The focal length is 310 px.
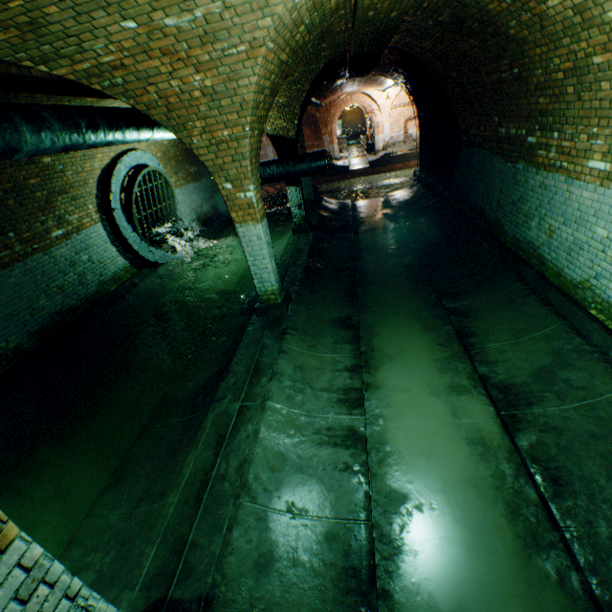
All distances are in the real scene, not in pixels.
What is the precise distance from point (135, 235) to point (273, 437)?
307 inches

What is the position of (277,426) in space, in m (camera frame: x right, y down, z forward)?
(-0.36, 1.53, 3.91)

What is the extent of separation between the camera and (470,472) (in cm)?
337

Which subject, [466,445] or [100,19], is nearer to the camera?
[100,19]

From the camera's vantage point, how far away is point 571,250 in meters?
4.39

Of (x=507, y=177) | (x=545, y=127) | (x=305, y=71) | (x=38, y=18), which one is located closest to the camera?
(x=38, y=18)

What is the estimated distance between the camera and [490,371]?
4.35 meters

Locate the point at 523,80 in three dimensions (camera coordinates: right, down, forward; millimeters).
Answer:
(3366, -3484, 4734)

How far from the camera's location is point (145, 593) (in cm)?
258

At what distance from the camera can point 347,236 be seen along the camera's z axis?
33.7 ft

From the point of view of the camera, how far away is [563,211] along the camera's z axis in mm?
4457

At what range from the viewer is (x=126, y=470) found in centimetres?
404

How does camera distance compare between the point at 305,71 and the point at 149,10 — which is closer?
the point at 149,10

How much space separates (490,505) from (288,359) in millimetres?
3068

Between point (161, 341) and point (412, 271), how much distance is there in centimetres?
621

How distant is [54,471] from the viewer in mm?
4406

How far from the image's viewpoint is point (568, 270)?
4492 millimetres

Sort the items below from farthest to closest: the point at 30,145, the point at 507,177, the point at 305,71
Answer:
the point at 305,71 → the point at 507,177 → the point at 30,145

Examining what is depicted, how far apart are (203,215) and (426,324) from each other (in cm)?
1131

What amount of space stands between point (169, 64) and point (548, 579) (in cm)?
618

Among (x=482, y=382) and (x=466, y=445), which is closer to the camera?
(x=466, y=445)

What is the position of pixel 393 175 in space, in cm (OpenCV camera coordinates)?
(719, -1072, 2514)

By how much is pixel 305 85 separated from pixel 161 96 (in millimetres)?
4981
